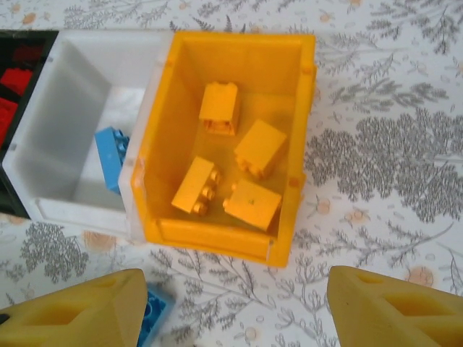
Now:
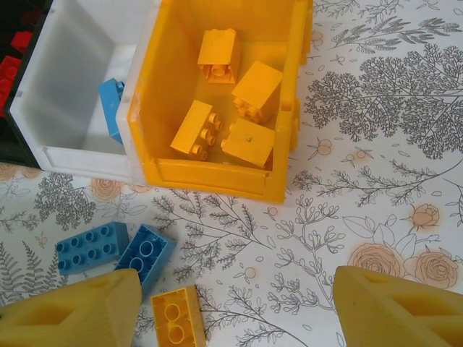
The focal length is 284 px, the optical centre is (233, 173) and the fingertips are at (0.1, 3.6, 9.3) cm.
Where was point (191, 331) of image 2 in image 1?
out of view
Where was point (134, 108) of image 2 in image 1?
[138, 173]
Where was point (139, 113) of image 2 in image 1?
[143, 178]
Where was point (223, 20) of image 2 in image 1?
[224, 74]
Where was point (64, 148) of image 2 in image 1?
[58, 201]
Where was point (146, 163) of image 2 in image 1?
[147, 224]
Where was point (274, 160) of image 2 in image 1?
[280, 229]
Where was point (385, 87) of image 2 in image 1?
[380, 147]
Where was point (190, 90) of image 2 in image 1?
[190, 141]
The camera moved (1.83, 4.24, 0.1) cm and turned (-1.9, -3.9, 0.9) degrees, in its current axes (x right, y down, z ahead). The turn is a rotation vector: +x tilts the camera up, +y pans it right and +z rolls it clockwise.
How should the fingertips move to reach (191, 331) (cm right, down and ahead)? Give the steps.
Match in image 1: out of view, so can't triangulate
Depth: about 21.6 cm
Right of the camera: about -3.3 cm
Down from the camera: about 12.2 cm
Offset = (right, down, depth) - fingertips = (-3.3, 12.2, 21.6) - (0.1, 3.6, 9.3) = (-3.4, 8.6, 12.3) cm
Between the fingers? no
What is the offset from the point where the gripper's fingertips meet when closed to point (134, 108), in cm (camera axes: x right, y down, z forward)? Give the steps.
Match in image 1: (138, 173)
Lens distortion: small
Corrected for the turn = (138, 173) rotated by (1.9, 3.9, -0.9) degrees = (159, 165)
Shift in y = 165 - 108 = 57 px
Pixels from centre = 165 - 173 = -8 px
Depth = (focal length * move down - pixels from centre * move ahead) / shift = (284 * 4.24 - (-8) * 0.1) / 57 = (1204.16 - (-0.8)) / 57 = 1204.96 / 57 = 21.1 cm
Right of the camera = (x - centre x) * depth / focal length = (134 - 233) * 21.1 / 284 = -7.4 cm
Down from the camera = (y - centre y) * depth / focal length = (108 - 173) * 21.1 / 284 = -4.8 cm
Offset = (right, down, depth) - fingertips = (-7.4, -4.8, 21.1) - (0.1, 3.6, 9.3) = (-7.5, -8.4, 11.8) cm
Between the fingers? no
